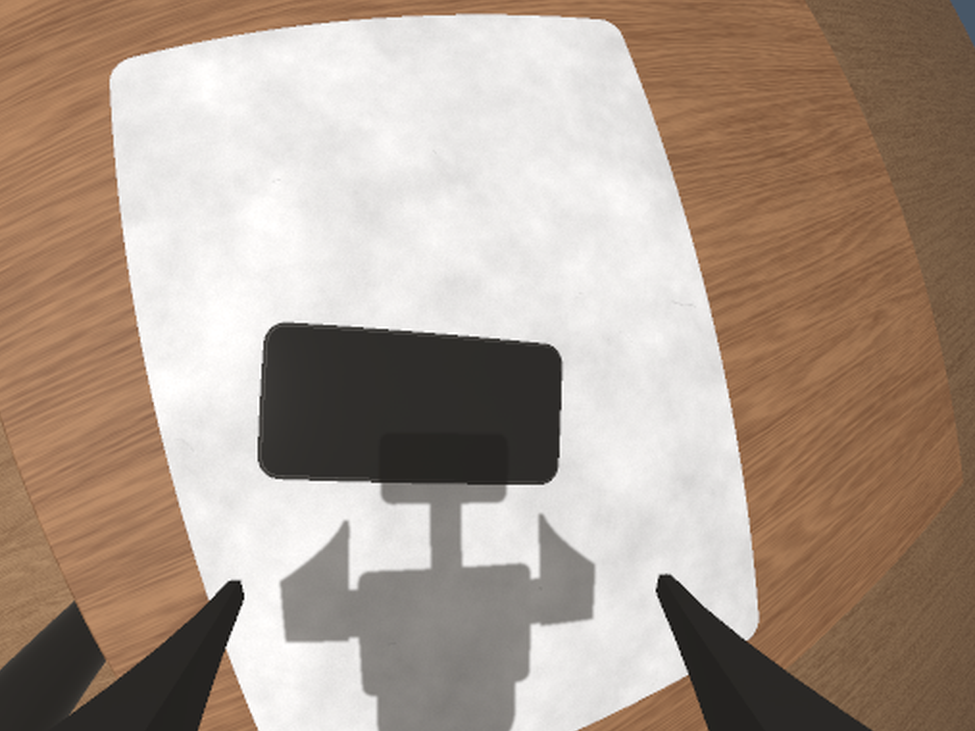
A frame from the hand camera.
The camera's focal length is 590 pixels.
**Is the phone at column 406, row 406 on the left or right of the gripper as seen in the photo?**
I'm going with left.

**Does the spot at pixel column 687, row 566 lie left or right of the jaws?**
Right, that's it.

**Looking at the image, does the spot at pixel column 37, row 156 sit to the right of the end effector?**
No

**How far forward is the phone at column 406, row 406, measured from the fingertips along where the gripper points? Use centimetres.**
17.3 cm in the pointing direction.

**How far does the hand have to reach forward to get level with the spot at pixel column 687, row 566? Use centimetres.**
About 19.1 cm, forward only.

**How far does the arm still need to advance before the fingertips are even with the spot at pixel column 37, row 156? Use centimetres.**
Close to 17.6 cm.

